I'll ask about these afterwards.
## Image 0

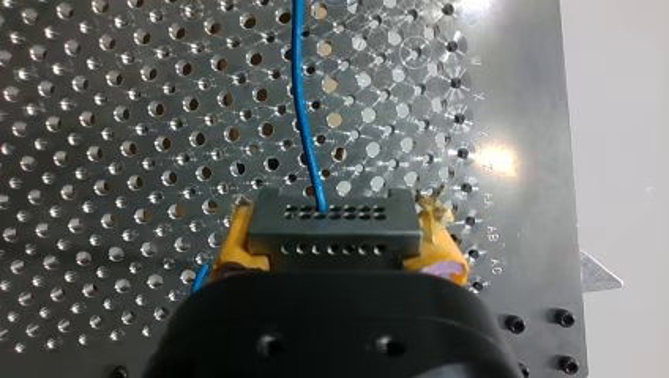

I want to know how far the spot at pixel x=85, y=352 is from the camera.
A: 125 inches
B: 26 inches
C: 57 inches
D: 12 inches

D

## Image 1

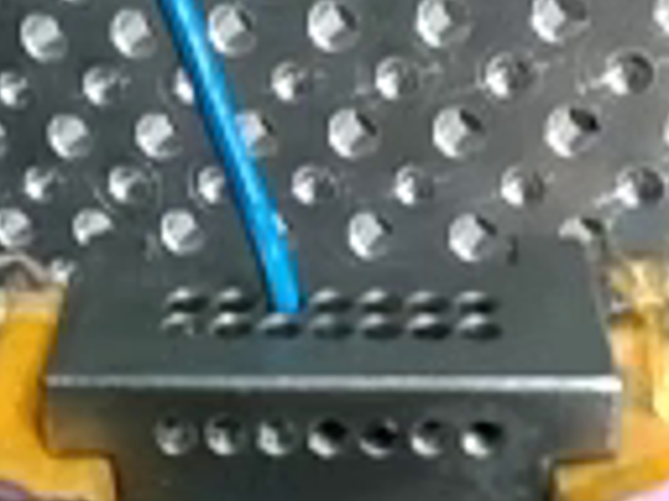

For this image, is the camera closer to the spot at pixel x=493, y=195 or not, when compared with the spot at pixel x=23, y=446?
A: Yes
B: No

B

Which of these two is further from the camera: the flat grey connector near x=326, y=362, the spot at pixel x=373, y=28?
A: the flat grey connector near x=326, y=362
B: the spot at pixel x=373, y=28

B

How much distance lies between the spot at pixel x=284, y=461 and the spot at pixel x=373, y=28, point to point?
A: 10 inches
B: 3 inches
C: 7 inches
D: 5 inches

C

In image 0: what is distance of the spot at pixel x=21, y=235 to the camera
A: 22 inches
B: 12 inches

B

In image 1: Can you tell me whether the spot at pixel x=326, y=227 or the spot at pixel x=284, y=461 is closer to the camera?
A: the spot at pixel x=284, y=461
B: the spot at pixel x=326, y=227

A

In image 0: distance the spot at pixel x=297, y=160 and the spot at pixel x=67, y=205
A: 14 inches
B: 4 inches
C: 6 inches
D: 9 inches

C

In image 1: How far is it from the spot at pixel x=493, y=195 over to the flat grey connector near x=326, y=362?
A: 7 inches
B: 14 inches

A

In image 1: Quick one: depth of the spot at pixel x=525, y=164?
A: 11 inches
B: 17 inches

A

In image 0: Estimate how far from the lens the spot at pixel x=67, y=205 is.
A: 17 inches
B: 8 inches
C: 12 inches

C

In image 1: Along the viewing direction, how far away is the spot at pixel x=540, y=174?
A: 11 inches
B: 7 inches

A

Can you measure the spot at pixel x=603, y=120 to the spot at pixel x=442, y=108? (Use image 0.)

4 inches

